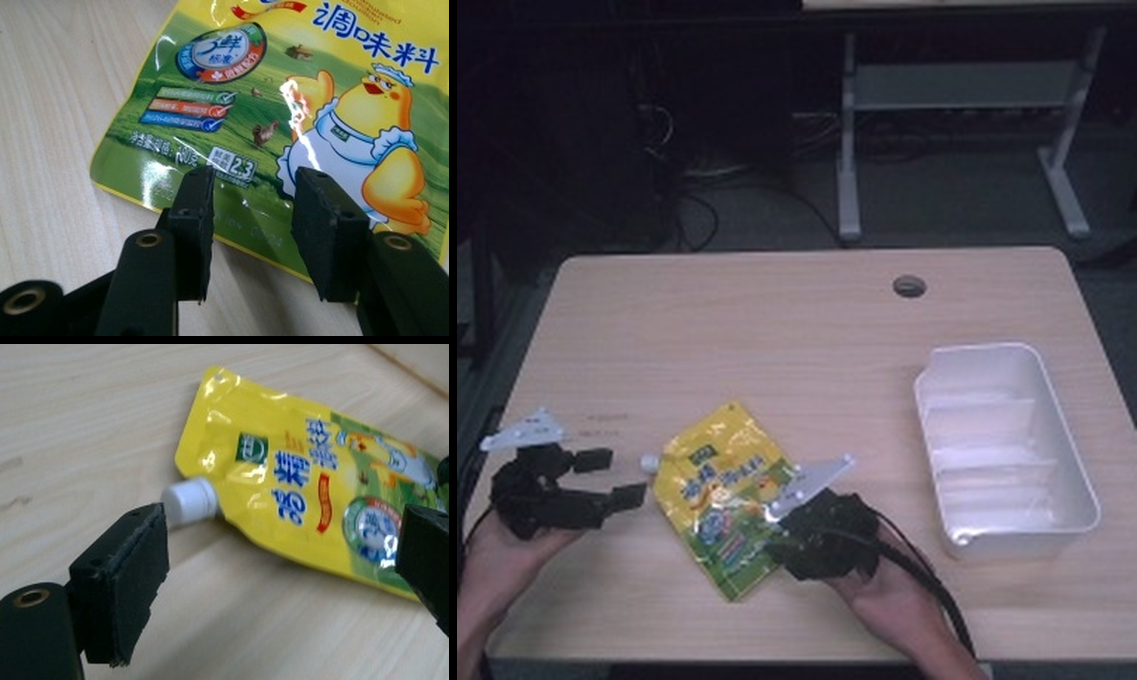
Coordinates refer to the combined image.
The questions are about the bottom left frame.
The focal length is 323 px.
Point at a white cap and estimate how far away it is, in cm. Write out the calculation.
Pixel: (189, 501)
Opposite edges: (184, 480), (195, 520)
Size in pixels = √((195 - 184)² + (520 - 480)²) = 41 px
True size ≈ 2.1 cm
Depth = focal length × true size / size in pixels = 323 × 2.1 / 41 = 16.5 cm
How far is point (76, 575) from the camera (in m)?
0.064
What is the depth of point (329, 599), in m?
0.179
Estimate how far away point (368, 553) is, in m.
0.182
